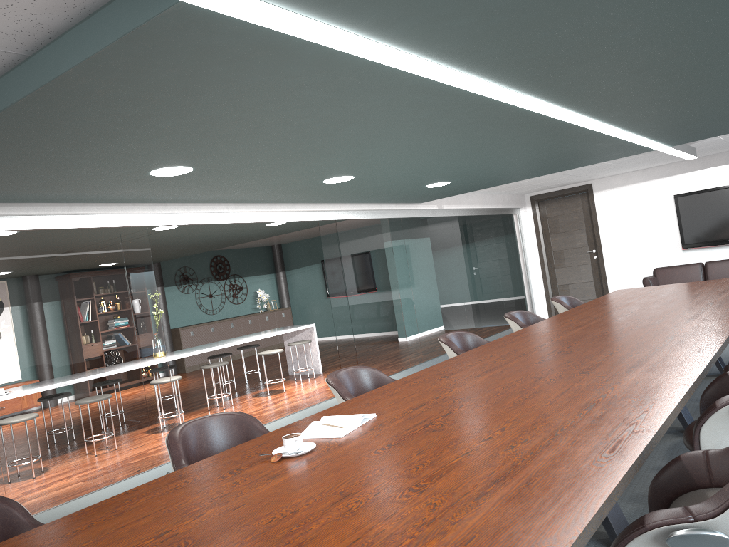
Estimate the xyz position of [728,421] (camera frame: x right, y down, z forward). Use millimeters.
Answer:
(1267, 514, 2197)

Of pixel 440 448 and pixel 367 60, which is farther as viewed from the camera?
pixel 367 60

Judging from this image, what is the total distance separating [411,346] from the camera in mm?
7524

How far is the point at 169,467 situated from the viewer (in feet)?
15.4

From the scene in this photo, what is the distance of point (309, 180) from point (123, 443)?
233 centimetres

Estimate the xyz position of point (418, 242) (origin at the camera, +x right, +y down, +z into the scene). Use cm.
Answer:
(68, -39, 795)

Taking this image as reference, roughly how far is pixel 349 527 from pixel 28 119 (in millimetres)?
1973

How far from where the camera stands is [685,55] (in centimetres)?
293

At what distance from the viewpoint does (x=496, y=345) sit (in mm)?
3825

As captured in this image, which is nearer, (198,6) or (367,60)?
(198,6)

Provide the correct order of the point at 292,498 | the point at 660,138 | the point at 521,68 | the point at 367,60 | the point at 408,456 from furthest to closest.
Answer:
the point at 660,138, the point at 521,68, the point at 367,60, the point at 408,456, the point at 292,498

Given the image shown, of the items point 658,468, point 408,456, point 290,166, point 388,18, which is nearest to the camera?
point 408,456

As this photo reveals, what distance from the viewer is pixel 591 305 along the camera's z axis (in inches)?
211

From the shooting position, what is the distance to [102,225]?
451 cm

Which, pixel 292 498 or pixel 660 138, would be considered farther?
pixel 660 138

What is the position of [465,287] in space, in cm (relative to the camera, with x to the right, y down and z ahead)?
(142, 19, 881)

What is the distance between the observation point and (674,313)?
4022 millimetres

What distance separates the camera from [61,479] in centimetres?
408

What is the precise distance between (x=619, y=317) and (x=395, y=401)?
2.28 meters

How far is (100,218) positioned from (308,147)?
71.5 inches

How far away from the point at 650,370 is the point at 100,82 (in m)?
2.30

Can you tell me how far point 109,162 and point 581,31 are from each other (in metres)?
2.35

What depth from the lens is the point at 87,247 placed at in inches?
174
